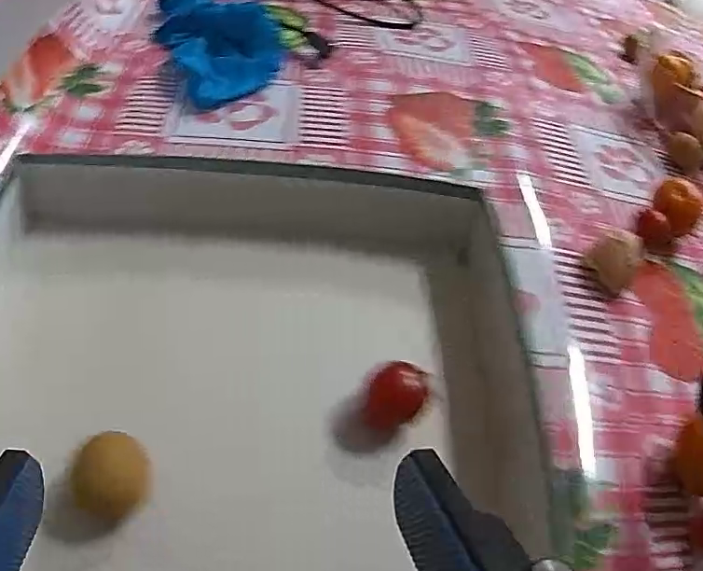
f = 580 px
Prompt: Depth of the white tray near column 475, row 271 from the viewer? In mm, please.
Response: 241 millimetres

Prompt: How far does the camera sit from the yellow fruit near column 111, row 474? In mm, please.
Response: 148 millimetres

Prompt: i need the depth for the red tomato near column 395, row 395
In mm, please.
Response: 190 millimetres

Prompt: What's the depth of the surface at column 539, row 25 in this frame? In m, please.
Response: 0.477 metres

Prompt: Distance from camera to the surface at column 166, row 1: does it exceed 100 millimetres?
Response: Yes

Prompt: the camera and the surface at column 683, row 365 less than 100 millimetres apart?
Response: No

